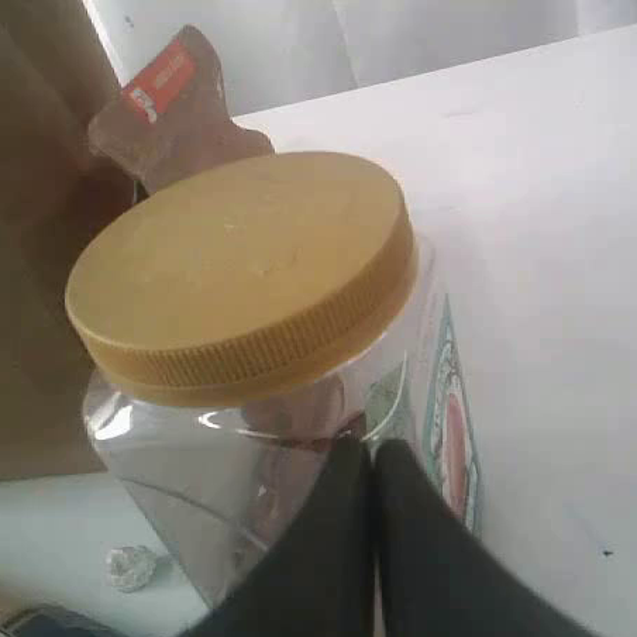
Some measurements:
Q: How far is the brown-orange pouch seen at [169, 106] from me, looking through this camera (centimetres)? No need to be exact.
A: Its depth is about 27 cm.
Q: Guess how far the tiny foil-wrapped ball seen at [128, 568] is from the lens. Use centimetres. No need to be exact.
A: It's 32 cm away.
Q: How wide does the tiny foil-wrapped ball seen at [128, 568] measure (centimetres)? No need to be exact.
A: It measures about 2 cm.
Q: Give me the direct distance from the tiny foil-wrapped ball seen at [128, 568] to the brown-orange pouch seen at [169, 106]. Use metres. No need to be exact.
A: It's about 0.20 m.
